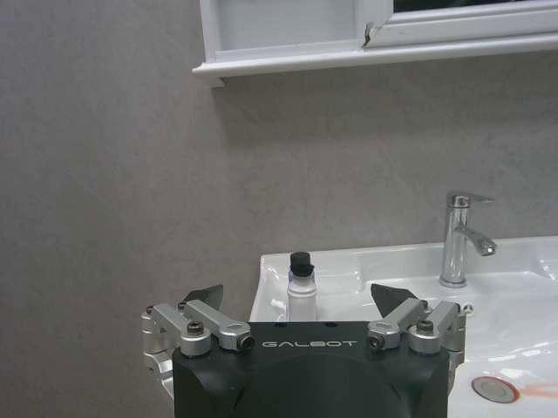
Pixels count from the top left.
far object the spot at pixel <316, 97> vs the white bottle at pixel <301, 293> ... spot at pixel <316, 97>
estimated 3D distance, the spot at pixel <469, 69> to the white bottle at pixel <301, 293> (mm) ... 580
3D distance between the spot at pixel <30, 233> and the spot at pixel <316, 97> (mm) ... 709
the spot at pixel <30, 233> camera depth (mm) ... 778
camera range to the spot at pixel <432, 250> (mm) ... 740
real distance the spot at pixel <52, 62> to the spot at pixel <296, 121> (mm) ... 520
